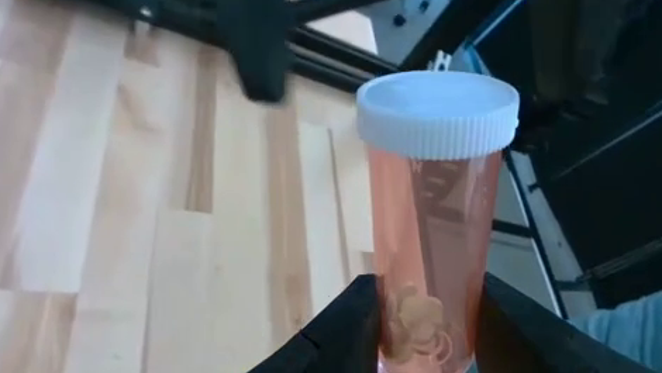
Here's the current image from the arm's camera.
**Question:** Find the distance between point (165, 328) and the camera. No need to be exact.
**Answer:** 0.34 m

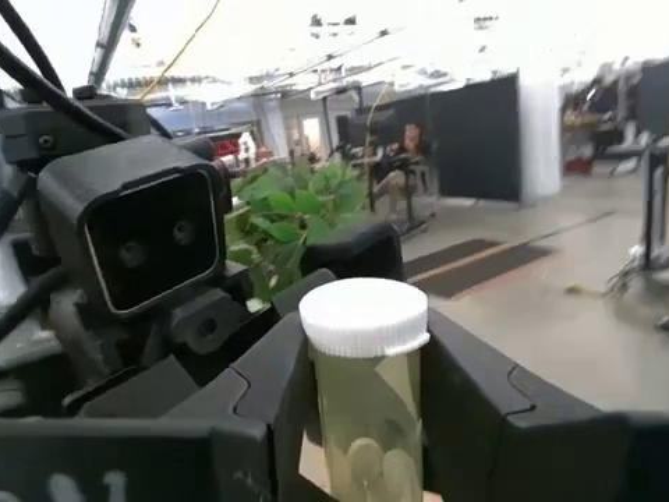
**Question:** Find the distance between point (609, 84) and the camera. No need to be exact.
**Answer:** 4.70 m

